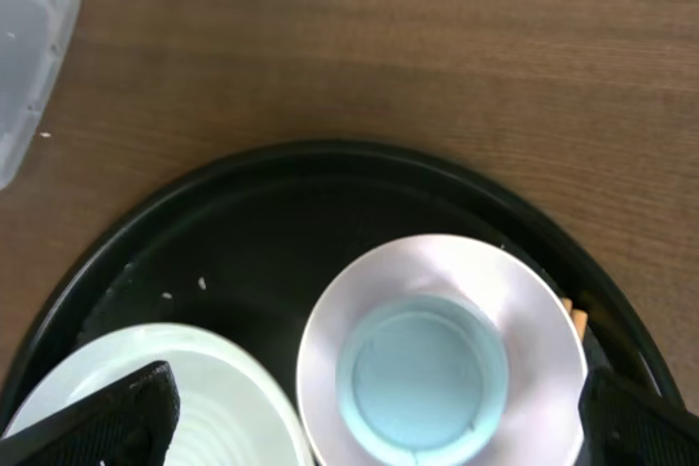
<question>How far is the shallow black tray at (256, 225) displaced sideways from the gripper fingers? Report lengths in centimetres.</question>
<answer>7 centimetres left</answer>
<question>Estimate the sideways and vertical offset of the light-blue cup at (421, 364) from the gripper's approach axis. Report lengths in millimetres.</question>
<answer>24 millimetres right, 76 millimetres down</answer>
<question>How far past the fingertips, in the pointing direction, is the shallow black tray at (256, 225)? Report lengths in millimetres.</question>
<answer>164 millimetres</answer>
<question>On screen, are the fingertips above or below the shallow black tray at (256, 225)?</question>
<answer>below</answer>
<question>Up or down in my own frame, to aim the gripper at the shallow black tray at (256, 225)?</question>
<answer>down</answer>
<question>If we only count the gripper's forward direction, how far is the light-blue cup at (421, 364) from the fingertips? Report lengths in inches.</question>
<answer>4 inches</answer>
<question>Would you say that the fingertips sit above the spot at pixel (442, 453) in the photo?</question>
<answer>yes</answer>
